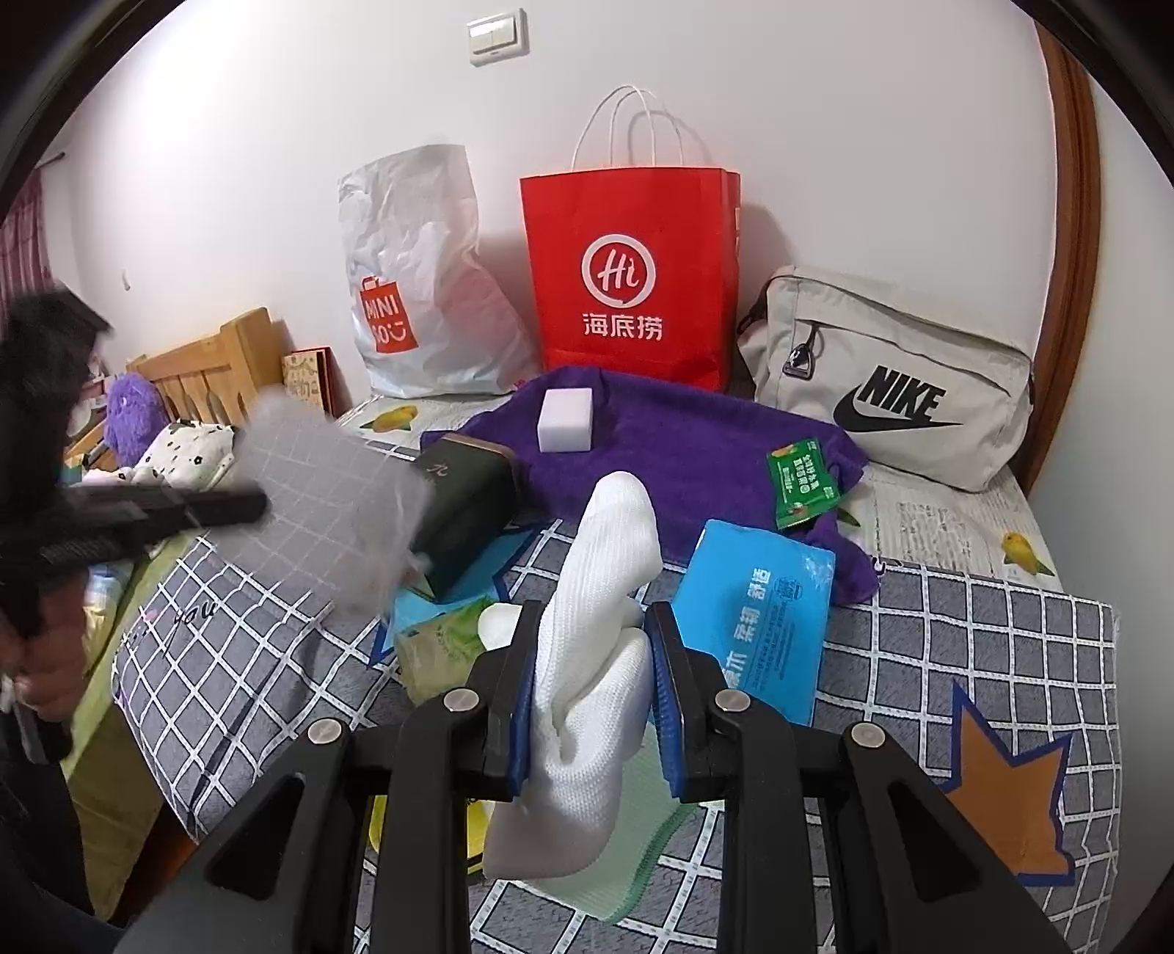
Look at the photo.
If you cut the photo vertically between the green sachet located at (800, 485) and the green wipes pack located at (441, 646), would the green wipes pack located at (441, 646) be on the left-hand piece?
yes
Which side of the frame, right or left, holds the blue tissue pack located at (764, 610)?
right
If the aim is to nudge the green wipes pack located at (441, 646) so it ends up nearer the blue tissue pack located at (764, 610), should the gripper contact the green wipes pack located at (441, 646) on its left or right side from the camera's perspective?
left
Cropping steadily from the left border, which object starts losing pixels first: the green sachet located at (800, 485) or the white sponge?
the white sponge
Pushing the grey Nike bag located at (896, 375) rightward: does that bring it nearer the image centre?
no
